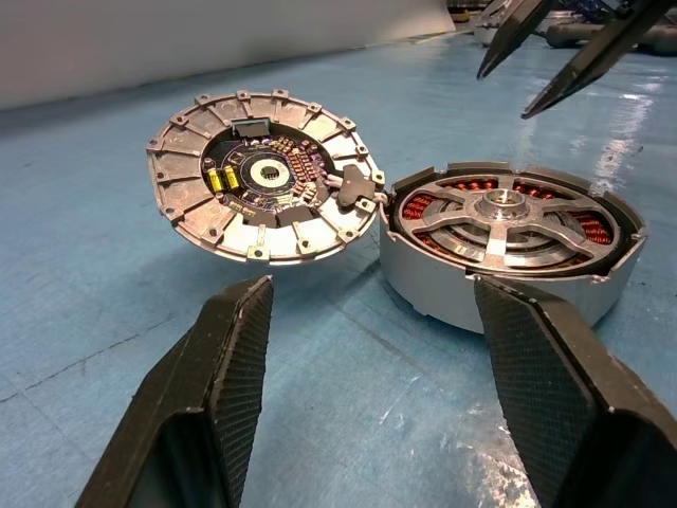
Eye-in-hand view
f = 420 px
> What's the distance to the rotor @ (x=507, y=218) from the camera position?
16.2 cm
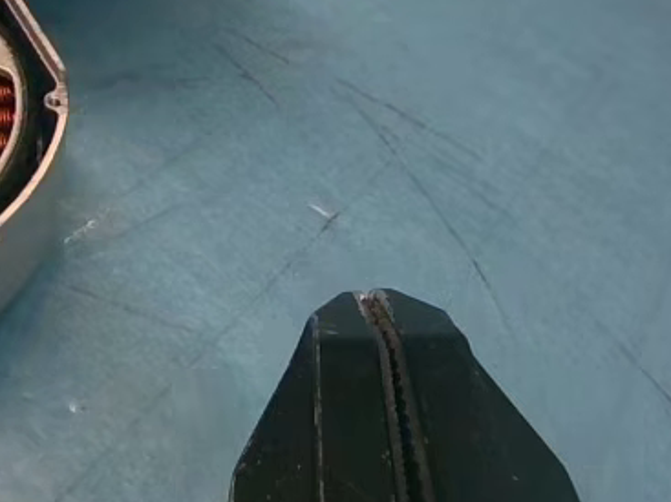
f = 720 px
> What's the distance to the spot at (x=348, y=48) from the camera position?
21.7 cm
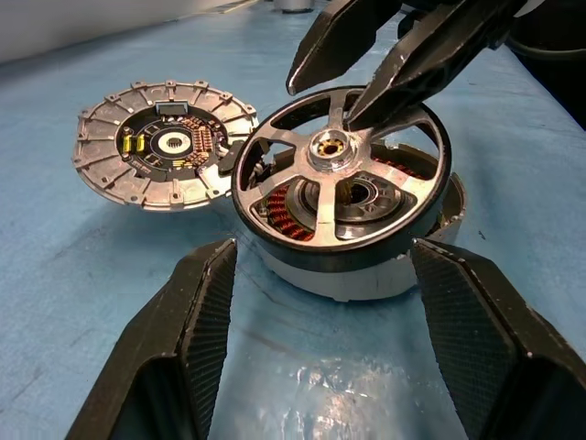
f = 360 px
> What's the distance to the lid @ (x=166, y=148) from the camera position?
18.4 cm
